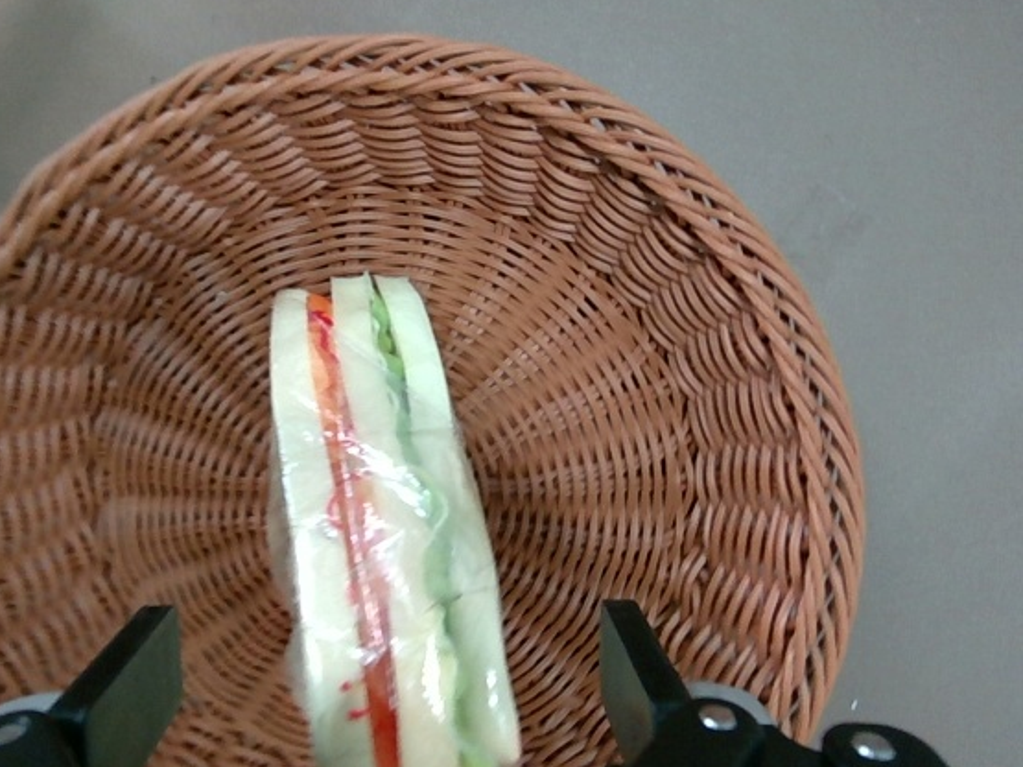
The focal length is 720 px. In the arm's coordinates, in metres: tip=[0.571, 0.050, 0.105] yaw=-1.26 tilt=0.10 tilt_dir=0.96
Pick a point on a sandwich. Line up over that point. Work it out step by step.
Sandwich: at (376, 542)
Spot straight below the gripper: (388, 573)
Offset right in the picture ≈ -0.004 m
Offset up in the picture ≈ 0.004 m
Picture right, in the arm's axes = (cos(yaw), sin(yaw)) = (cos(-1.26), sin(-1.26)) = (0.306, -0.952)
Picture up, in the arm's axes = (-sin(yaw), cos(yaw)) = (0.952, 0.306)
Move = offset right * picture right + offset up * picture up = -0.004 * (0.306, -0.952) + 0.004 * (0.952, 0.306) = (0.003, 0.005) m
New position = tip + move = (0.571, 0.050) + (0.003, 0.005) = (0.574, 0.055) m
Distance to move = sqrt(0.003^2 + 0.005^2) = 0.006 m
Lined up before moving (within 0.02 m)? 0.006 < 0.02, so yes
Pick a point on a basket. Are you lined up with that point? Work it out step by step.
Basket: at (675, 380)
Spot straight below the gripper: (388, 573)
Offset right in the picture ≈ 0.090 m
Offset up in the picture ≈ 0.033 m
Picture right, in the arm's axes = (cos(yaw), sin(yaw)) = (cos(-1.26), sin(-1.26)) = (0.306, -0.952)
Picture up, in the arm's axes = (-sin(yaw), cos(yaw)) = (0.952, 0.306)
Move = offset right * picture right + offset up * picture up = 0.090 * (0.306, -0.952) + 0.033 * (0.952, 0.306) = (0.059, -0.076) m
New position = tip + move = (0.571, 0.050) + (0.059, -0.076) = (0.630, -0.026) m
Distance to move = sqrt(0.059^2 + (-0.076)^2) = 0.096 m
Lined up (within 0.02 m)? 0.096 >= 0.02, so no
